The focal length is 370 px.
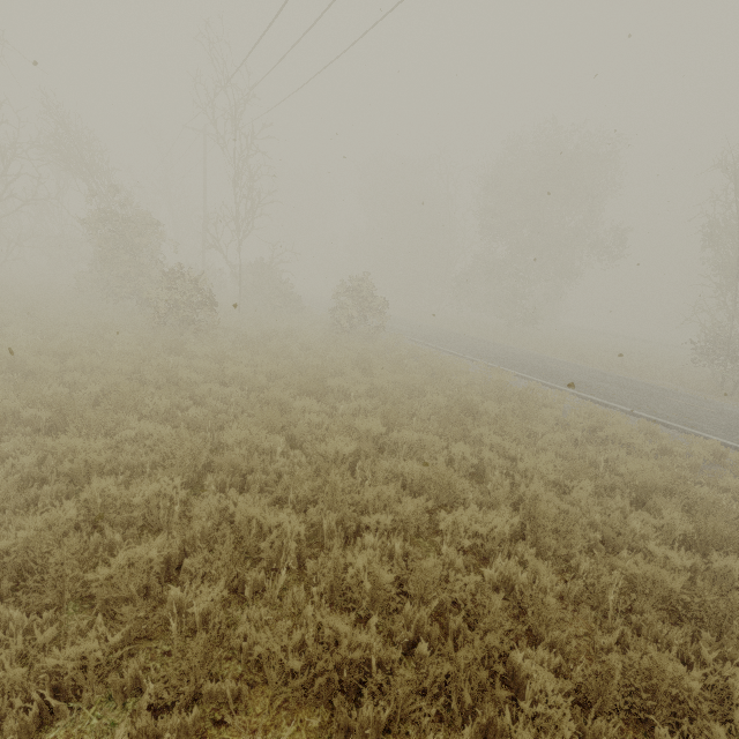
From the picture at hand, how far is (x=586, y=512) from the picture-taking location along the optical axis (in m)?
5.86

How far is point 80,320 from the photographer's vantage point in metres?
13.4

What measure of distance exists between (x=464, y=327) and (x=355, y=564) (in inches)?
1112

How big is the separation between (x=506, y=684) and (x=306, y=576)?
2208mm

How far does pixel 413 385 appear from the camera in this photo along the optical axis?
11.4 meters

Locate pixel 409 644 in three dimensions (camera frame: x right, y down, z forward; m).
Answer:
(0.38, 2.62, 3.52)

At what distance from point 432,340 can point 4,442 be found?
18228 millimetres

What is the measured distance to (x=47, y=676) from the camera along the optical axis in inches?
107

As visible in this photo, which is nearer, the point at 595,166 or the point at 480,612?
the point at 480,612

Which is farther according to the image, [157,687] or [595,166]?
[595,166]

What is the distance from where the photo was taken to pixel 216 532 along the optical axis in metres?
4.34

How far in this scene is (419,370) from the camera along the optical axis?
1375 centimetres

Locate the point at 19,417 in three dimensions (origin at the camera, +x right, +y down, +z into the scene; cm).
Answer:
(-619, 85, 652)

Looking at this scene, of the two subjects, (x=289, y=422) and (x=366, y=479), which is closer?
(x=366, y=479)

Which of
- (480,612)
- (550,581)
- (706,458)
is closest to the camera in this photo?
(480,612)

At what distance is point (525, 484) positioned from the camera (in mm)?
6578

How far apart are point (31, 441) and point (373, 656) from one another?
6163 millimetres

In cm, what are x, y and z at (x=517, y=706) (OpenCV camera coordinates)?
(129, 292, 321)

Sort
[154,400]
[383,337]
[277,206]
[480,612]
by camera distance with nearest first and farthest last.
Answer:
[480,612] → [154,400] → [383,337] → [277,206]

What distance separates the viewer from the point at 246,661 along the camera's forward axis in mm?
3248

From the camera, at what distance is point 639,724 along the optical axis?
3203 mm
